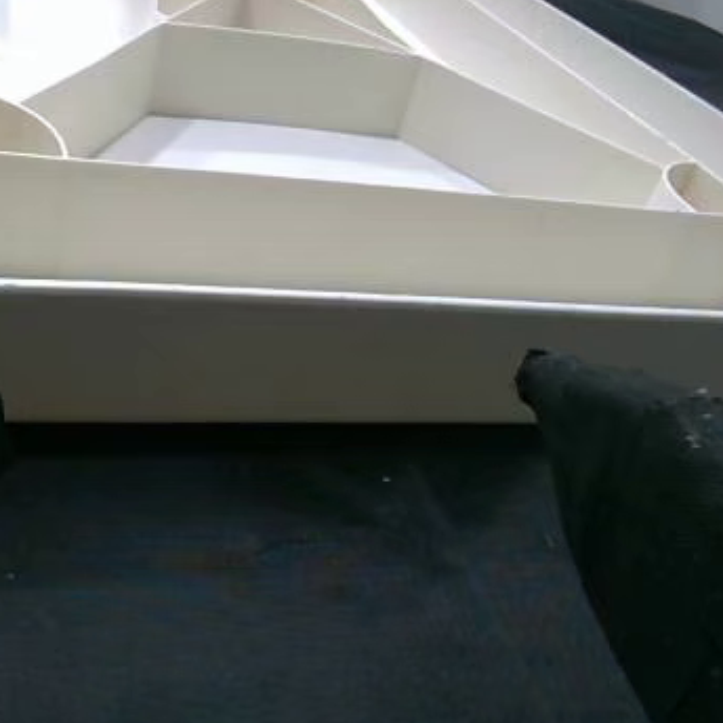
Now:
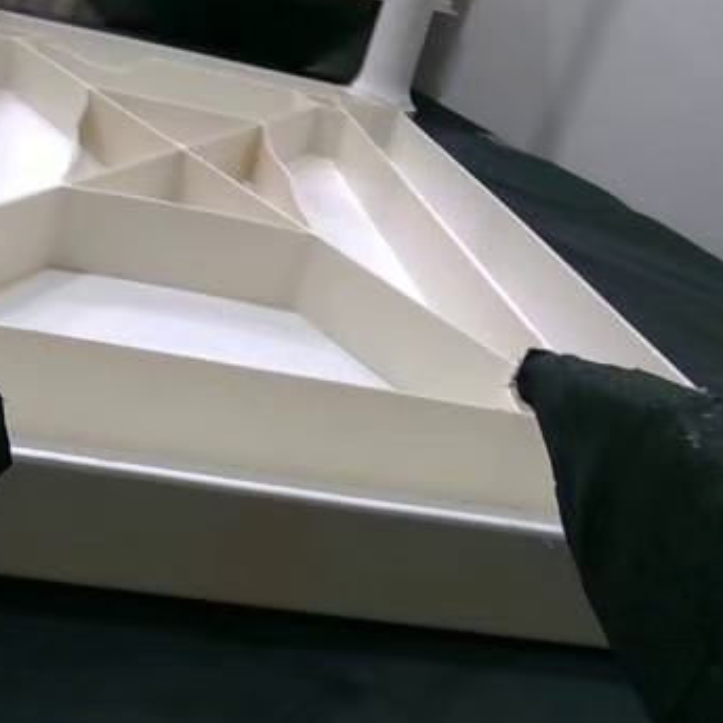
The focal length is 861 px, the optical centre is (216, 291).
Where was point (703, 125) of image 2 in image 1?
out of view
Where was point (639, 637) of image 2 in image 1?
on the gripper
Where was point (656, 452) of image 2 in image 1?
on the gripper
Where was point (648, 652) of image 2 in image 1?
on the gripper
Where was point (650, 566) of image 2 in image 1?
on the gripper
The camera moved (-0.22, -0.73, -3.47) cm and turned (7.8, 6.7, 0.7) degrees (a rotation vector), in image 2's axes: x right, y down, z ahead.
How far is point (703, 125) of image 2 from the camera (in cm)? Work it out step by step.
Same point in image 1: out of view, so can't triangulate
Estimated depth ≈ 62.0 cm
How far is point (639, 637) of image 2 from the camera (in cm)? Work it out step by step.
Same point in image 1: it moves with the camera, so can't triangulate
Estimated depth ≈ 8.1 cm
